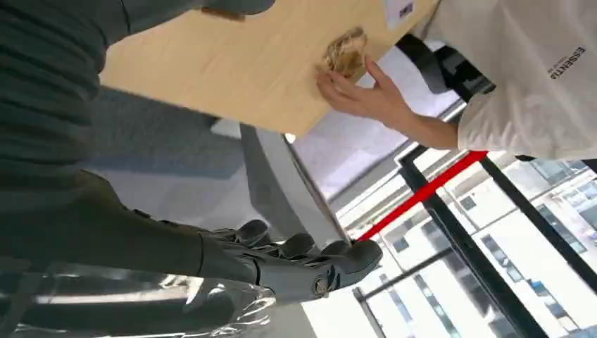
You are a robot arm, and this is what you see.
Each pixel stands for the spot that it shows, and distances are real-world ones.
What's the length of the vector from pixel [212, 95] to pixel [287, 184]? 1.0 m
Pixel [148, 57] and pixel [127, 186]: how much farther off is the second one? 1.3 m
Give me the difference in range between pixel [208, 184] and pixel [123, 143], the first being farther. 0.7 m
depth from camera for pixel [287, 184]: 1.5 m
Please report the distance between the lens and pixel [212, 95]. 0.5 m
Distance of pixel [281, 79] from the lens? 0.5 m
